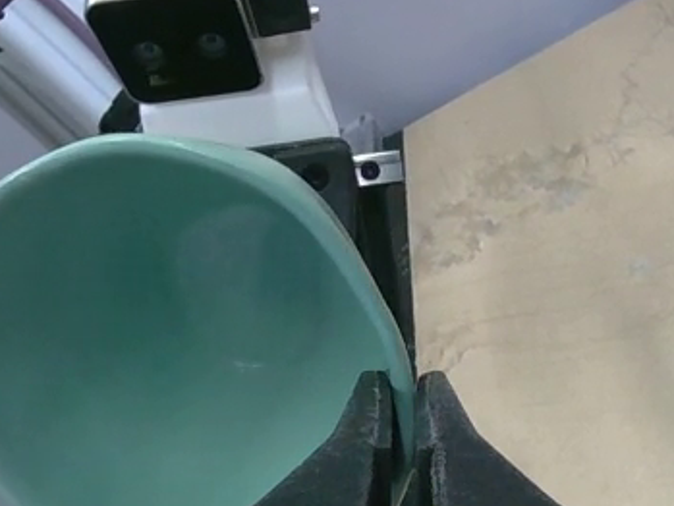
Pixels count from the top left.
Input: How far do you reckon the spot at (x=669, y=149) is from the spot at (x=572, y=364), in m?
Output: approximately 0.198 m
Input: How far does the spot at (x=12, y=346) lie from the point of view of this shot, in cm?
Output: approximately 15.6 cm
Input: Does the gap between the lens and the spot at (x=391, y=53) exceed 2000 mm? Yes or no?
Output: no
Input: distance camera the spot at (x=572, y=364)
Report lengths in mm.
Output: approximately 490 mm
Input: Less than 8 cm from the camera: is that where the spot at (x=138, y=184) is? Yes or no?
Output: no
